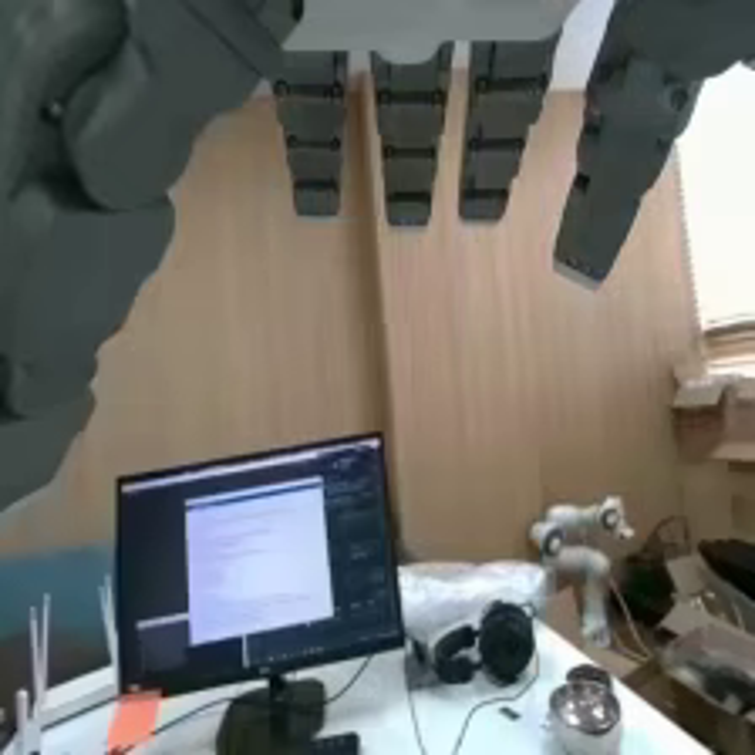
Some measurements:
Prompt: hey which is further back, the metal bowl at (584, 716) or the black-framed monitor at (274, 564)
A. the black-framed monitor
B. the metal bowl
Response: A

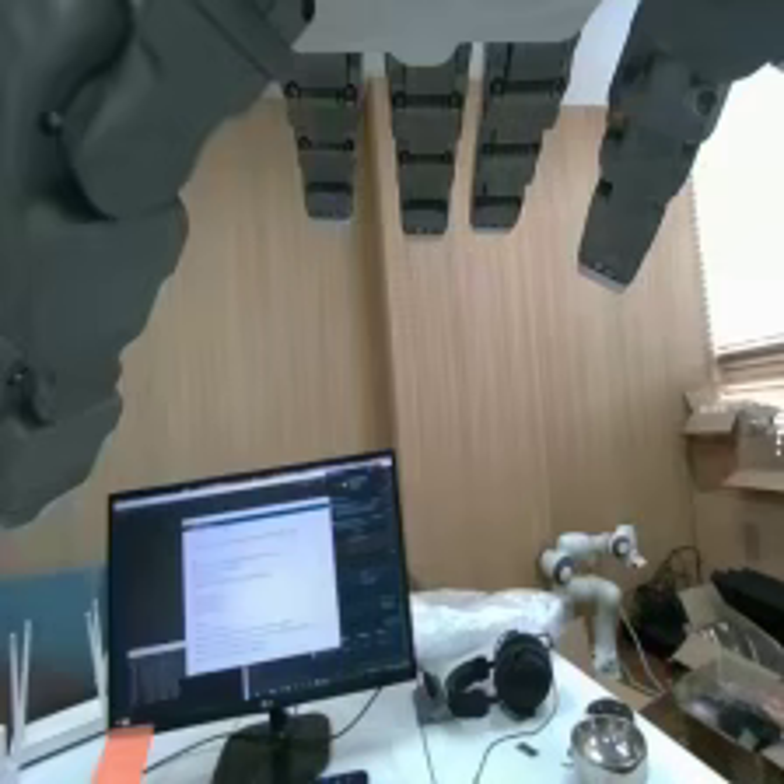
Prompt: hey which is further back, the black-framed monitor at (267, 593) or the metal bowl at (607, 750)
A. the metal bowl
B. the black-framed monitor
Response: B

